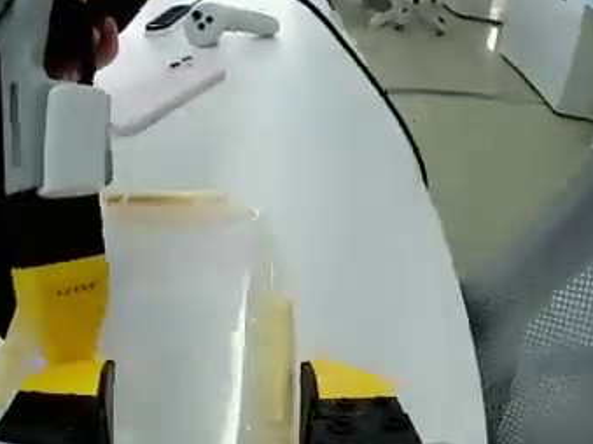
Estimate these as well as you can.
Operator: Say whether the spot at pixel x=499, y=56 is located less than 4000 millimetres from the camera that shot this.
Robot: Yep
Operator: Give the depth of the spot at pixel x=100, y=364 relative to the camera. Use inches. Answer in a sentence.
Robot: From the lens, the spot at pixel x=100, y=364 is about 3.9 inches away.
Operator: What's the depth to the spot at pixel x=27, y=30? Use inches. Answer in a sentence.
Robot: The spot at pixel x=27, y=30 is at a depth of 2.9 inches.
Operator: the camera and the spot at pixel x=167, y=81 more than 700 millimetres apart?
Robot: Nope
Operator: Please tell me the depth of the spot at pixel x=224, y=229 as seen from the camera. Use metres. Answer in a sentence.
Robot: The z-distance from the camera to the spot at pixel x=224, y=229 is 0.255 metres.
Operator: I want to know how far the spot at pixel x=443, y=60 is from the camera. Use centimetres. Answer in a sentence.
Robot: The z-distance from the camera to the spot at pixel x=443, y=60 is 214.8 centimetres.
